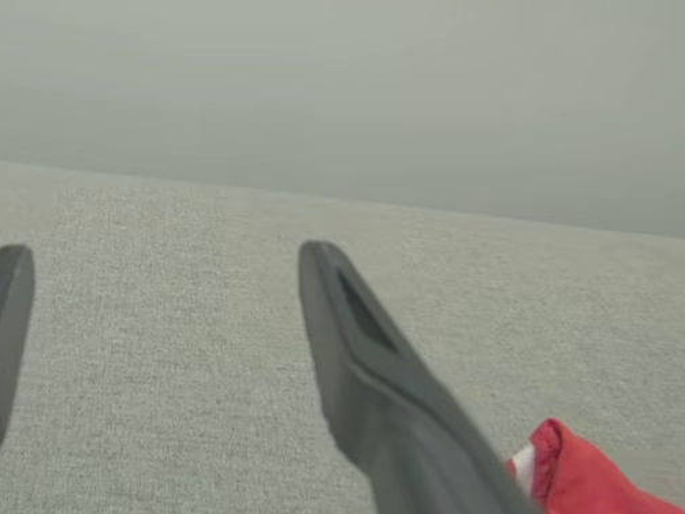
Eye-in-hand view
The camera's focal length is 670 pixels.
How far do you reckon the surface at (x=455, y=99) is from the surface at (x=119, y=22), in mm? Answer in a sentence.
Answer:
Measured point to point, the surface at (x=455, y=99) and the surface at (x=119, y=22) are 312 mm apart.
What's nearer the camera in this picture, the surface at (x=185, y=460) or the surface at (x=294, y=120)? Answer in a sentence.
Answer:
The surface at (x=185, y=460) and the surface at (x=294, y=120) differ in depth, and the closer of them is the surface at (x=185, y=460).
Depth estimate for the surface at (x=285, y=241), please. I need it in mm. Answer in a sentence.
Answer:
The surface at (x=285, y=241) has a depth from the camera of 388 mm.
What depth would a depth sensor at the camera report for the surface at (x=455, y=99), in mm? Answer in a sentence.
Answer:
The camera sees the surface at (x=455, y=99) at a depth of 653 mm.
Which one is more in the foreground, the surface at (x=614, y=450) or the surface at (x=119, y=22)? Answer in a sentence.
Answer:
Comparing the surface at (x=614, y=450) with the surface at (x=119, y=22), the nearer to the camera is the surface at (x=614, y=450).
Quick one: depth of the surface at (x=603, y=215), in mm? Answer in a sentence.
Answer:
From where the picture was taken, the surface at (x=603, y=215) is about 751 mm away.
